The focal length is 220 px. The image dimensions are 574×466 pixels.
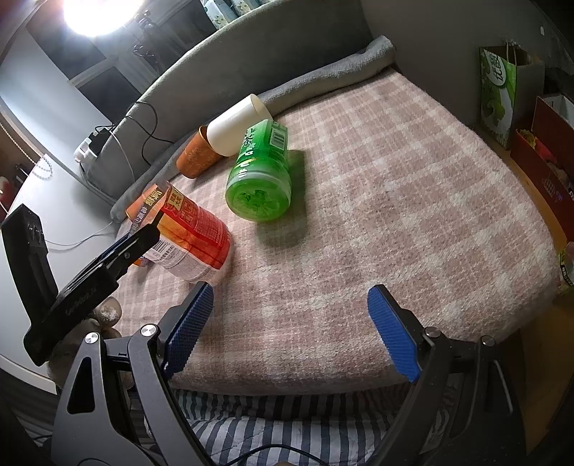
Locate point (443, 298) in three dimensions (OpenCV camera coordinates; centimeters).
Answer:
(10.2, 4.7, 11.4)

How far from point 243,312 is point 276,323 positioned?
36 millimetres

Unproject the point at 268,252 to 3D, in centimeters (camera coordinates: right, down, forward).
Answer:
(-1.9, 2.4, 20.4)

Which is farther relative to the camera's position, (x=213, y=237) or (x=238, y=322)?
(x=213, y=237)

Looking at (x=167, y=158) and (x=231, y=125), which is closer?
(x=231, y=125)

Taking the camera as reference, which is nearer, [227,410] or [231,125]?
[227,410]

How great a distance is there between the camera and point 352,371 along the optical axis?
0.122m

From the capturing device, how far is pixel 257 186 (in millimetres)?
184

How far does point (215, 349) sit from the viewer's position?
0.178m

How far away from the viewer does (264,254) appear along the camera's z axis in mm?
205

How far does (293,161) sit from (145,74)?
1.134 meters

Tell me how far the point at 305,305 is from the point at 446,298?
0.104 metres

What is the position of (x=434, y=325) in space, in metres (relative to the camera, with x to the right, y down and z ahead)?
(0.094, 0.063, 0.109)

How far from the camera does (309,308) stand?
0.524 feet

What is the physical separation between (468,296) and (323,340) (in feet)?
0.348

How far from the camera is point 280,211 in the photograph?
0.679ft

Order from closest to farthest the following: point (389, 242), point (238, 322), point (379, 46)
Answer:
point (389, 242) → point (238, 322) → point (379, 46)

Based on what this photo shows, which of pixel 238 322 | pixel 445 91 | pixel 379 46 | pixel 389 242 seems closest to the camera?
pixel 389 242

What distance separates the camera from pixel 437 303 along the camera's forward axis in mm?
115

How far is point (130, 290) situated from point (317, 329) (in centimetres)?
35.0

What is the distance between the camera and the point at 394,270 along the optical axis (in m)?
0.142

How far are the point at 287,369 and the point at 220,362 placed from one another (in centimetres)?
7.0

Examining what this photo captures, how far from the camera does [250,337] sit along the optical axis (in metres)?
0.169
